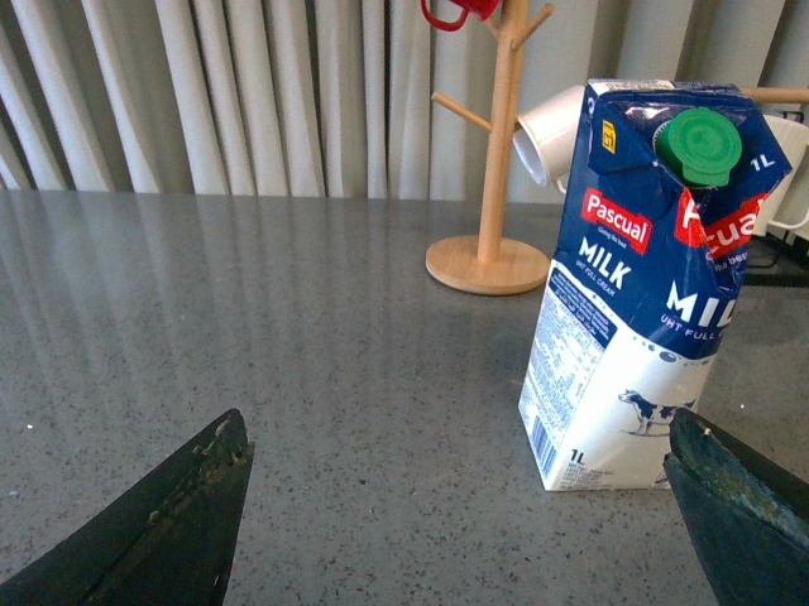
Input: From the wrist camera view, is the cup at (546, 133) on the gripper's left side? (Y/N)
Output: N
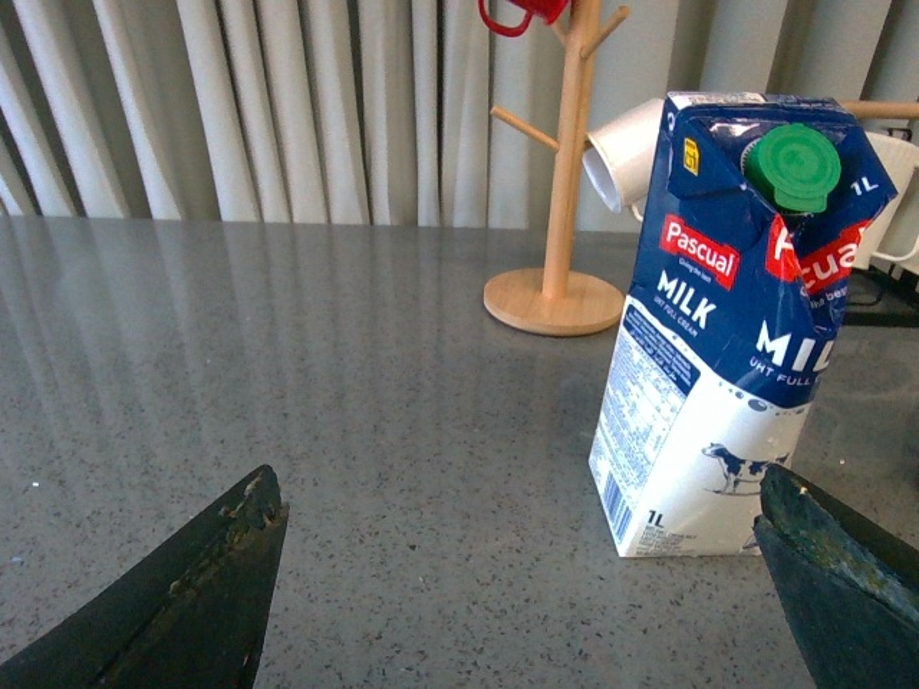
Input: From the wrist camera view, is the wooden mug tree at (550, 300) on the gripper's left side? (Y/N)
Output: N
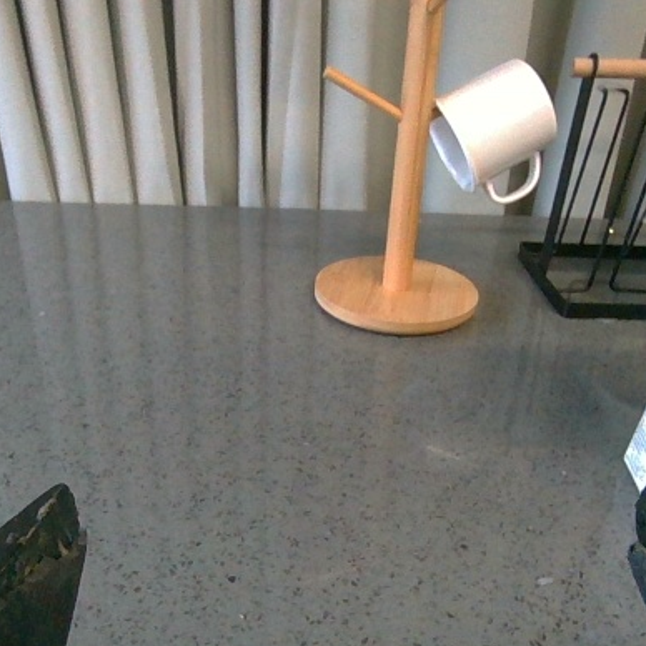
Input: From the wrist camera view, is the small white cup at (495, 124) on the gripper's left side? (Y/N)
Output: N
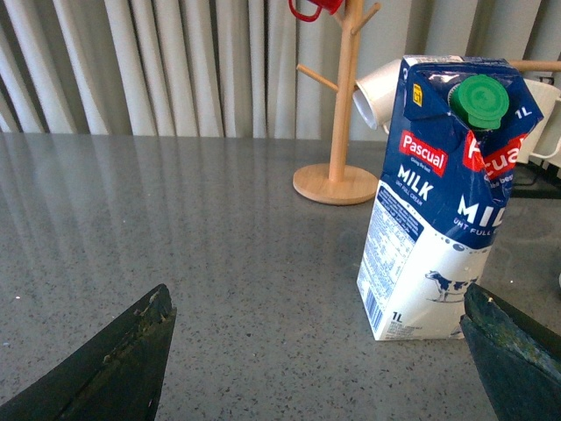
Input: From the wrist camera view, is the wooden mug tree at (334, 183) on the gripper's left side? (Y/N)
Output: N
